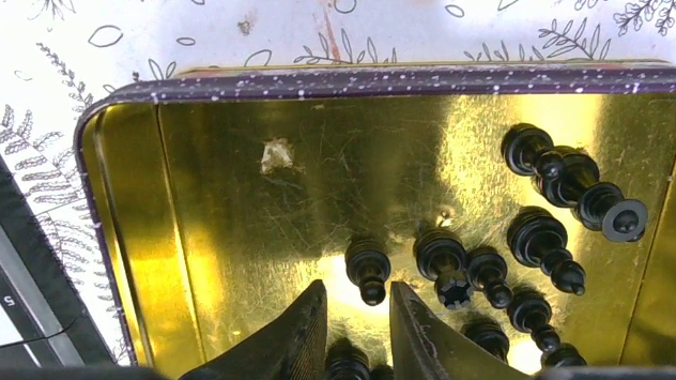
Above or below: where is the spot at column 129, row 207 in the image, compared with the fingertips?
above

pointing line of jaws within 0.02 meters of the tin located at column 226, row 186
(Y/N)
N

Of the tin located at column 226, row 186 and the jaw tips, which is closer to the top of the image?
the tin located at column 226, row 186

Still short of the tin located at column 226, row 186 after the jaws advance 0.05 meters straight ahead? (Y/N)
N

